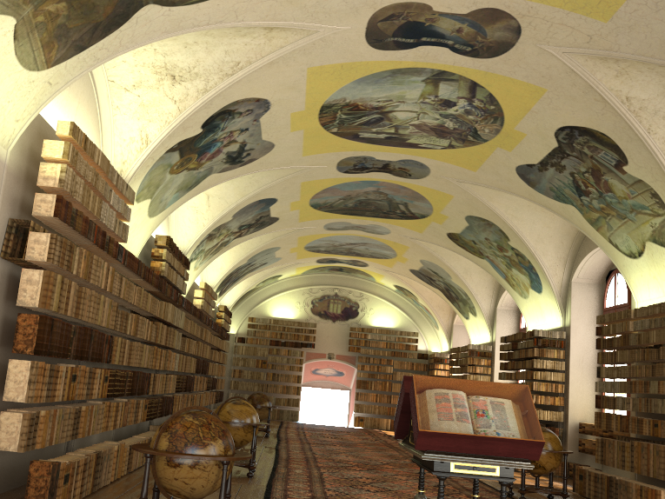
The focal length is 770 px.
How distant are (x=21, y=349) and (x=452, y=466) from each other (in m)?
5.19

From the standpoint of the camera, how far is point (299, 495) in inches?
490

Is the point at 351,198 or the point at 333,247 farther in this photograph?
the point at 333,247

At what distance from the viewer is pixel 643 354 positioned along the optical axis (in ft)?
48.7

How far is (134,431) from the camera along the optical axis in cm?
1880

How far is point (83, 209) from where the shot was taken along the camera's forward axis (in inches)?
421

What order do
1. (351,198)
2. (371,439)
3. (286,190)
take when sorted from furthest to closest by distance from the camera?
(371,439)
(351,198)
(286,190)

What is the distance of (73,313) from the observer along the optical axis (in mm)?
10450

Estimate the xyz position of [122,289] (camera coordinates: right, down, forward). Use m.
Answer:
(-3.65, 0.70, 13.27)

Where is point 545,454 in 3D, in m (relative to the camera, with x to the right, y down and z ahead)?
(3.96, 3.81, 14.58)

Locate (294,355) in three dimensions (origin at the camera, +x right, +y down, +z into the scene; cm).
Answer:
(-188, 516, 3773)

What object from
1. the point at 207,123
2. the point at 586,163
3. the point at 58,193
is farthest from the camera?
the point at 586,163

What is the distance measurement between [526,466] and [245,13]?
705 cm

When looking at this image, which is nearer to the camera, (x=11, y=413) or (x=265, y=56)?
(x=11, y=413)

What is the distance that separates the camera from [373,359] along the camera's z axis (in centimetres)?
3794

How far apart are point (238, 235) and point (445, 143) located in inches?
362

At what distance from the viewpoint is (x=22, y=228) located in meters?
9.94

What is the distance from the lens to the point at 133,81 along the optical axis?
41.8 feet

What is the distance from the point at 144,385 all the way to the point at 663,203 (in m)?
10.9

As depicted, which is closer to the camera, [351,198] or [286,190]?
[286,190]

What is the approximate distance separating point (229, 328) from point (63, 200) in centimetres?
2655

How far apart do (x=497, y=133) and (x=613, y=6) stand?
558cm

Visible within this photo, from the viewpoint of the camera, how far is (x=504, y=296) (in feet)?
94.7
